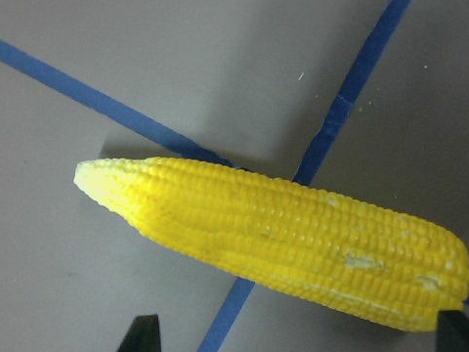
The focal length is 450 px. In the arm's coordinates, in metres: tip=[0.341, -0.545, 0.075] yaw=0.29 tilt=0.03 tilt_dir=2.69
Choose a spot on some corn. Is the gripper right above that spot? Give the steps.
Corn: at (277, 236)
Where the gripper would land: (290, 286)
Gap right in the image: about -0.006 m
Gap up in the image: about 0.023 m
Image right, in the arm's axes = (cos(yaw), sin(yaw)) = (cos(0.29), sin(0.29)) = (0.958, 0.286)
Image up, in the arm's axes = (-sin(yaw), cos(yaw)) = (-0.286, 0.958)
Move = gap right * image right + gap up * image up = -0.006 * (0.958, 0.286) + 0.023 * (-0.286, 0.958) = (-0.012, 0.020) m
New position = tip + move = (0.341, -0.545) + (-0.012, 0.020) = (0.329, -0.525) m
Length of the move = sqrt((-0.012)^2 + 0.020^2) = 0.023 m
Lined up (within 0.02 m)? 0.023 >= 0.02, so no
